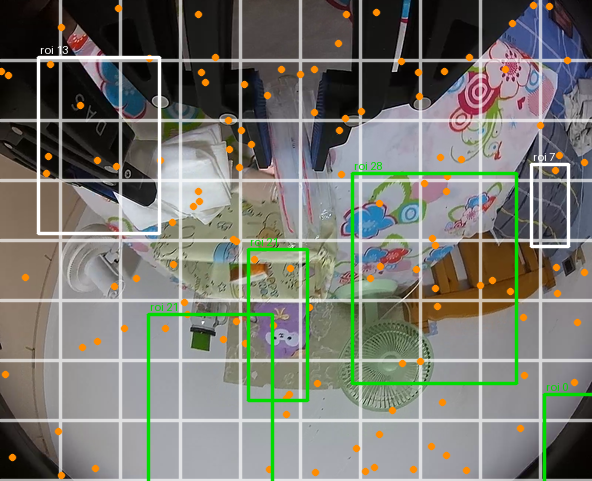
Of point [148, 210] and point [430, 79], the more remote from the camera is point [148, 210].
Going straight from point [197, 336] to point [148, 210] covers 51 centimeters.
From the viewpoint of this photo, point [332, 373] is 56 centimeters away.
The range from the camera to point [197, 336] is 51 centimeters.
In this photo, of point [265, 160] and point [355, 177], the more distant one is point [355, 177].
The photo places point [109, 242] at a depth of 64 centimeters.
